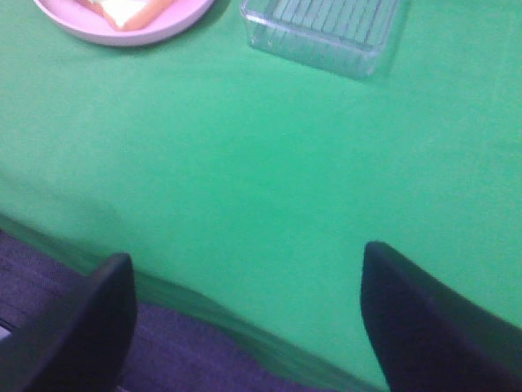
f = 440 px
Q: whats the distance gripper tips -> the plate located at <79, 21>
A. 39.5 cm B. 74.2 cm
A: A
